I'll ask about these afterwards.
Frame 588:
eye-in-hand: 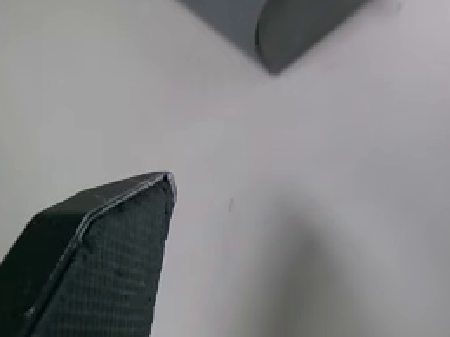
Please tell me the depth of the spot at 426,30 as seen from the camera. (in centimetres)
16.7 centimeters
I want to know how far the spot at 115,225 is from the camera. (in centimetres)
8.2 centimeters
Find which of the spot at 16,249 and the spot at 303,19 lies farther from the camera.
the spot at 303,19
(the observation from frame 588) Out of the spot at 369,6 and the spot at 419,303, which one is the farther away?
the spot at 369,6
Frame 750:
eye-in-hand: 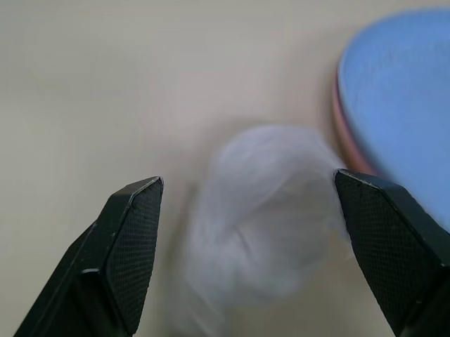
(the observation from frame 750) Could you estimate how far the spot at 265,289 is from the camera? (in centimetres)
9.2 centimeters
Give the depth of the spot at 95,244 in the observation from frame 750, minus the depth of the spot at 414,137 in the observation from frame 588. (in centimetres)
-8.8 centimeters
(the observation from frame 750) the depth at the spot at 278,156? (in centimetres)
10.8 centimeters
